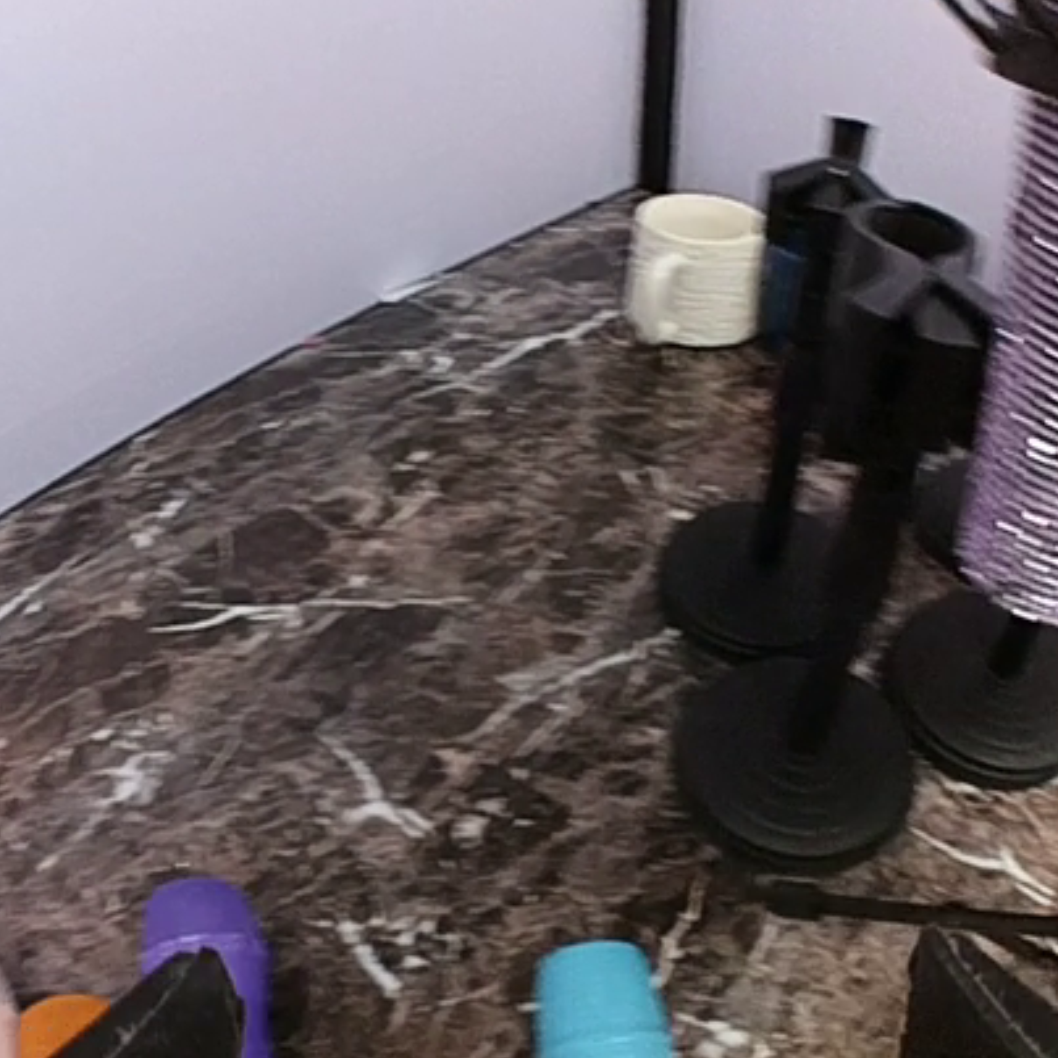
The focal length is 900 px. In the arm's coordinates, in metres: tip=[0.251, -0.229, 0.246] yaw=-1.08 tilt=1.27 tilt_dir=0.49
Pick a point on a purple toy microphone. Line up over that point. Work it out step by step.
Purple toy microphone: at (195, 914)
Where the gripper would land: below the image
Error right in the image ≈ -0.131 m
Error up in the image ≈ 0.089 m
Image right, in the arm's axes = (cos(yaw), sin(yaw)) = (cos(-1.08), sin(-1.08)) = (0.471, -0.882)
Image up, in the arm's axes = (-sin(yaw), cos(yaw)) = (0.882, 0.471)
Move = error right × image right + error up × image up = -0.131 × (0.471, -0.882) + 0.089 × (0.882, 0.471) = (0.017, 0.157) m
Target = tip + move = (0.251, -0.229) + (0.017, 0.157) = (0.268, -0.072) m
Distance to move = √(0.017² + 0.157²) = 0.158 m
Lined up to begin with (within 0.02 m)? 0.158 ≥ 0.02, so no
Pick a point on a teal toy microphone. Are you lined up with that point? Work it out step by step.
Teal toy microphone: at (605, 1033)
Where the gripper would land: below the image
Error right in the image ≈ 0.013 m
Error up in the image ≈ 0.054 m
Image right, in the arm's axes = (cos(yaw), sin(yaw)) = (cos(-1.08), sin(-1.08)) = (0.471, -0.882)
Image up, in the arm's axes = (-sin(yaw), cos(yaw)) = (0.882, 0.471)
Move = error right × image right + error up × image up = 0.013 × (0.471, -0.882) + 0.054 × (0.882, 0.471) = (0.054, 0.014) m
Target = tip + move = (0.251, -0.229) + (0.054, 0.014) = (0.305, -0.215) m
Distance to move = √(0.054² + 0.014²) = 0.056 m
Lined up (within 0.02 m)? 0.056 ≥ 0.02, so no
